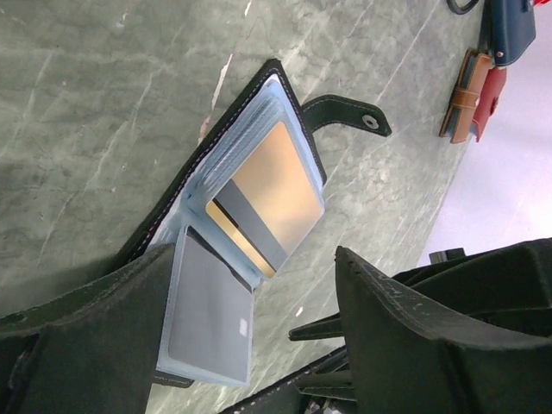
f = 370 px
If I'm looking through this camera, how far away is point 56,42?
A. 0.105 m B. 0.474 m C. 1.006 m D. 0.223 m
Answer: A
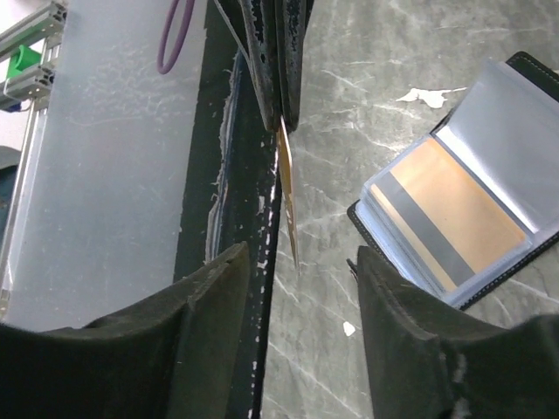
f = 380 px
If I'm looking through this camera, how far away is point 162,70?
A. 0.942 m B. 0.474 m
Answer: B
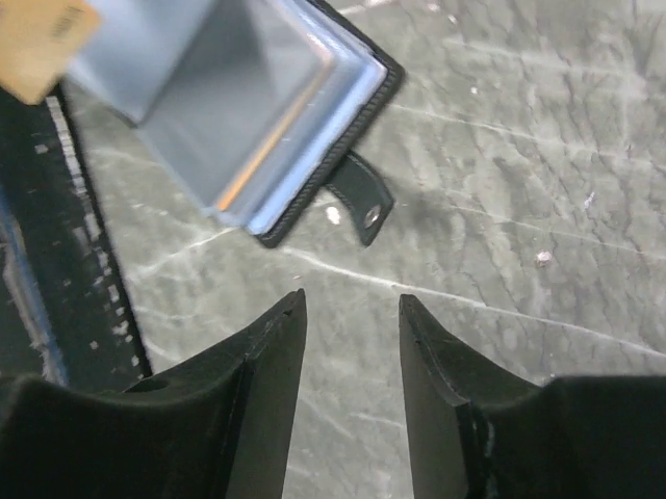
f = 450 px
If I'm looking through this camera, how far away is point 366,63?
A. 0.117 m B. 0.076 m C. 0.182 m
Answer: C
